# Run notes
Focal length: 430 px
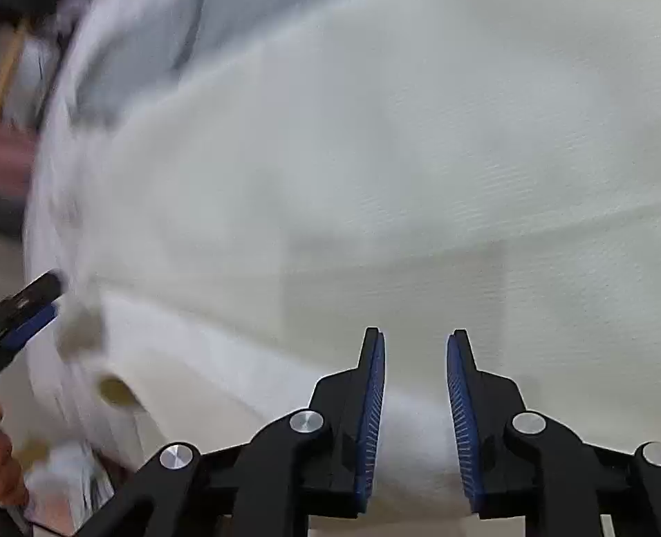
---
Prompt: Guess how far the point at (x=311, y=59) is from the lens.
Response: Looks like 26.5 centimeters.

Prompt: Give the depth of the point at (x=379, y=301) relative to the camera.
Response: I'd estimate 21.5 centimeters.

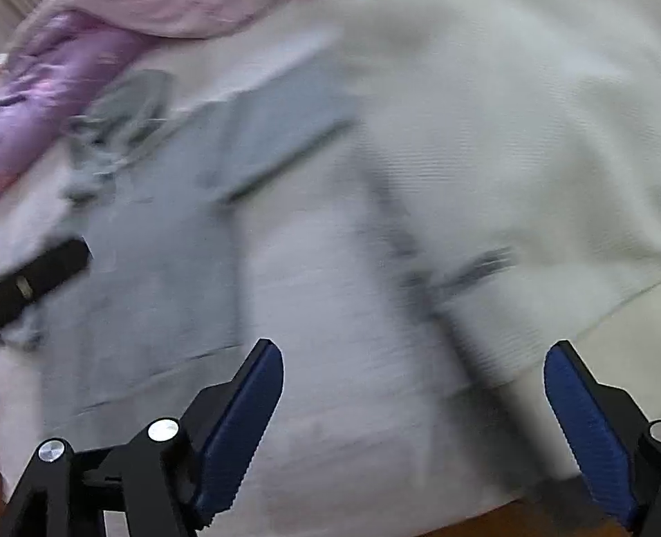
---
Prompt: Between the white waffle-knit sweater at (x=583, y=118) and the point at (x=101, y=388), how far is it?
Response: roughly 56.3 centimeters

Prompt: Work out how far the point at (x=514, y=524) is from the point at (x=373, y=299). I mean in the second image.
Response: My estimate is 59.3 centimeters.

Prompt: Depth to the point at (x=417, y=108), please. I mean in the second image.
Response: It's 22.7 centimeters away.

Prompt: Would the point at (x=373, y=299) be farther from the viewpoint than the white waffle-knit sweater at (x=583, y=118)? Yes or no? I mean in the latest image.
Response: Yes

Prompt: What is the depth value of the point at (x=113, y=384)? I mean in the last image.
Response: The point at (x=113, y=384) sits about 46.1 centimeters away.

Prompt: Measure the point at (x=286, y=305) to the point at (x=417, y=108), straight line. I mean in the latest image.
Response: Roughly 22.3 centimeters.

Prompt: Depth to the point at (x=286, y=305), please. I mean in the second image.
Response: The point at (x=286, y=305) sits about 38.8 centimeters away.

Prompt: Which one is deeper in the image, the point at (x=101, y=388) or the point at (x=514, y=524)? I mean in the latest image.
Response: The more distant is the point at (x=514, y=524).

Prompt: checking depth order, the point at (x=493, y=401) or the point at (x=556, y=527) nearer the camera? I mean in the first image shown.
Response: It looks like the point at (x=556, y=527) is nearer.

